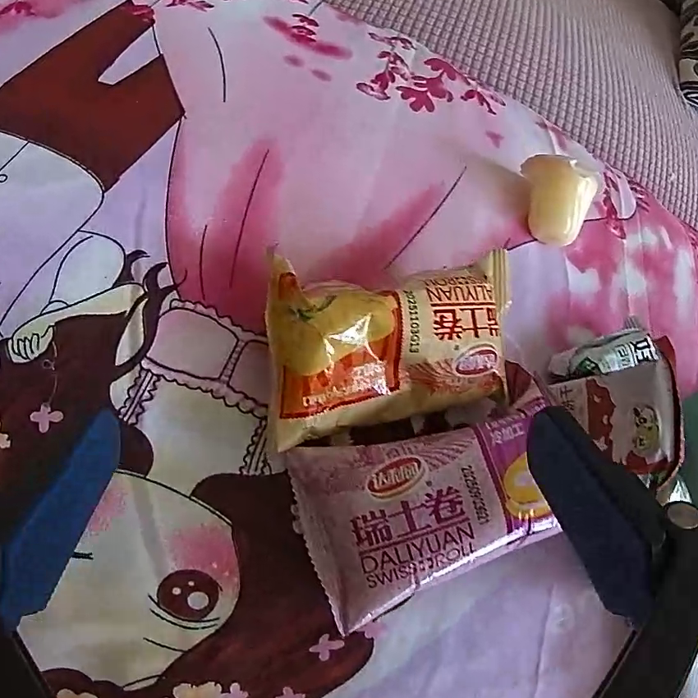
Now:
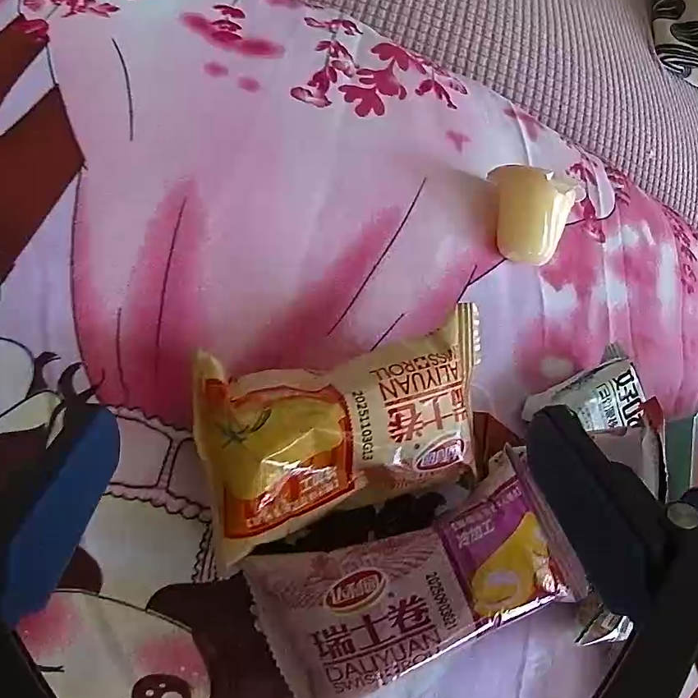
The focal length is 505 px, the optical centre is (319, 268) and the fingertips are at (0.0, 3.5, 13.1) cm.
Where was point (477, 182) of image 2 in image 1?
[511, 175]
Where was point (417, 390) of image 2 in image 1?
[458, 299]
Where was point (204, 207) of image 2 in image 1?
[281, 159]
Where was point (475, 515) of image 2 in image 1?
[507, 419]
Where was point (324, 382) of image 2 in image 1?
[379, 289]
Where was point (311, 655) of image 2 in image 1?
[347, 548]
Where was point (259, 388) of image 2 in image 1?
[325, 285]
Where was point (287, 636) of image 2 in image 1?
[325, 528]
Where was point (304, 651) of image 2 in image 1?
[340, 545]
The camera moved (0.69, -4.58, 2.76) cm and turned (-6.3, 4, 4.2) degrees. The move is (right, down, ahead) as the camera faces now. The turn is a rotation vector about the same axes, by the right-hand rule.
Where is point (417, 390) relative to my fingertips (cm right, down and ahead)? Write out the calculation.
Match in image 1: (458, 299)
Lens distortion: small
Corrected for the turn = (458, 299) rotated by (6.3, -4, -4.2) degrees = (421, 235)
Shift in y = 235 - 390 = -155 px
Pixels from centre = 235 - 268 = -33 px
Depth = (focal length * move down - pixels from centre * move ahead) / shift = (505 * (-4.58) - (-33) * 2.76) / (-155) = (-2312.9 - (-91.08)) / (-155) = -2221.82 / (-155) = 14.3 cm
Right of the camera: about 2.9 cm
Down from the camera: about 3.6 cm
Offset = (right, down, depth) - fingertips = (2.9, 3.6, 14.3) - (0.0, 3.5, 13.1) = (2.9, 0.1, 1.2) cm
Would closing now pinch that exact spot? maybe
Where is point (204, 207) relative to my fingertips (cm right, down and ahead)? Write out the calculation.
Match in image 1: (281, 159)
Lens distortion: small
Corrected for the turn = (281, 159) rotated by (6.3, -4, -4.2) degrees = (233, 103)
Shift in y = 103 - 207 = -104 px
Pixels from centre = 103 - 268 = -165 px
Depth = (focal length * move down - pixels from centre * move ahead) / shift = (505 * (-4.58) - (-165) * 2.76) / (-104) = (-2312.9 - (-455.4)) / (-104) = -1857.5 / (-104) = 17.9 cm
Right of the camera = (x - centre x) * depth / focal length = (204 - 319) * 17.9 / 505 = -4.1 cm
Down from the camera = (y - centre y) * depth / focal length = (207 - 268) * 17.9 / 505 = -2.2 cm
Offset = (right, down, depth) - fingertips = (-4.1, -2.2, 17.9) - (0.0, 3.5, 13.1) = (-4.1, -5.7, 4.8) cm
Would closing now pinch that exact spot? no
